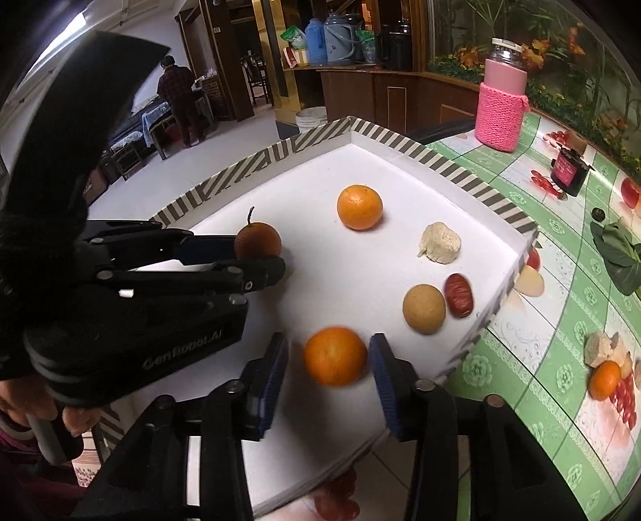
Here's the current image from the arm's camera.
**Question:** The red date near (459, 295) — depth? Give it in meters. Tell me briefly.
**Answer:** Roughly 0.132 m from the viewpoint.

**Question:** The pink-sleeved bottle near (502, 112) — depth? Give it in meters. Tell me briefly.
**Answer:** Roughly 0.226 m from the viewpoint.

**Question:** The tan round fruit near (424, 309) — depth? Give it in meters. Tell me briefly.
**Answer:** Roughly 0.127 m from the viewpoint.

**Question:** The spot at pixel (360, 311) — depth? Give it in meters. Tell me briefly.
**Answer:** Roughly 0.150 m from the viewpoint.

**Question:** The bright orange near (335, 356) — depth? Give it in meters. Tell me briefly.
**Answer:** Roughly 0.111 m from the viewpoint.

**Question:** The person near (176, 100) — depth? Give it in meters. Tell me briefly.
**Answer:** Roughly 2.056 m from the viewpoint.

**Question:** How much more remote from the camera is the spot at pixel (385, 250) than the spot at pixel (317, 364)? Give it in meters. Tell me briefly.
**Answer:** Around 0.062 m deeper.

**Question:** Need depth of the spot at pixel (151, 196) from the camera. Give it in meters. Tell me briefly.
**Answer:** That's 1.952 m.

